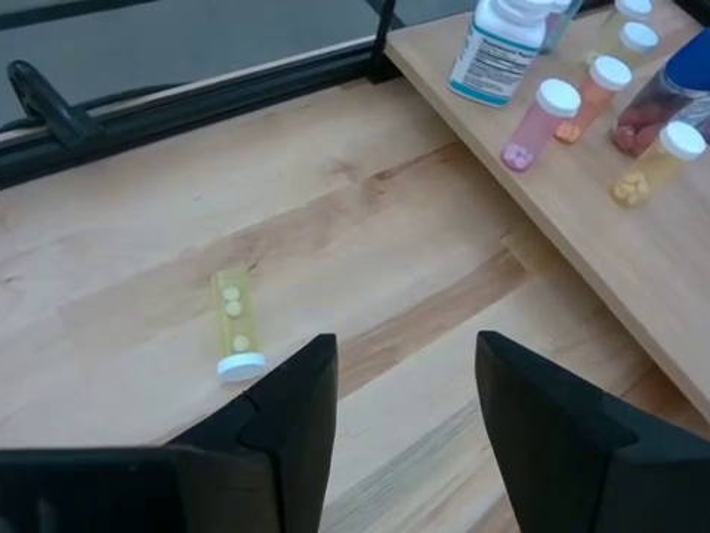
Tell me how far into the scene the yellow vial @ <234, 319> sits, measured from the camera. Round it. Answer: I'd say 29 cm.
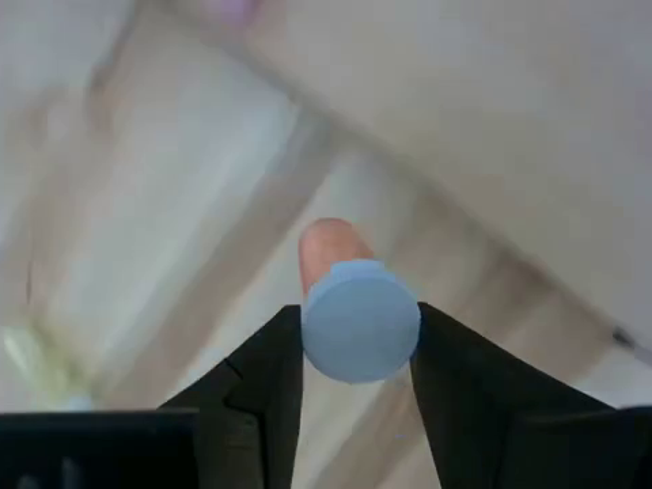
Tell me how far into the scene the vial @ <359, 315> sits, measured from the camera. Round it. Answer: I'd say 9 cm.
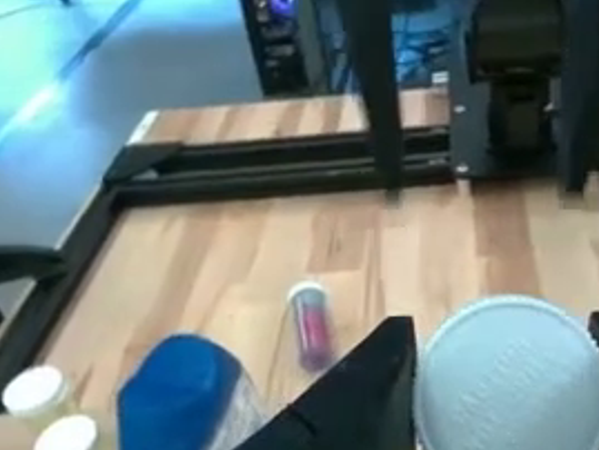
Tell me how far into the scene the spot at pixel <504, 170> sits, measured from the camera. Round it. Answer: I'd say 59 cm.
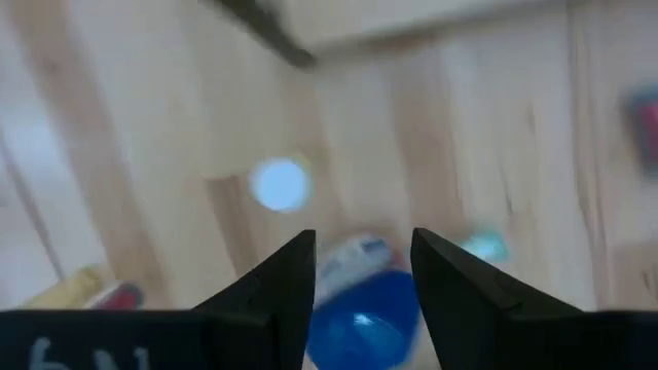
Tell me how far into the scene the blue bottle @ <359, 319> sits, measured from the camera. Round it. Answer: I'd say 15 cm.
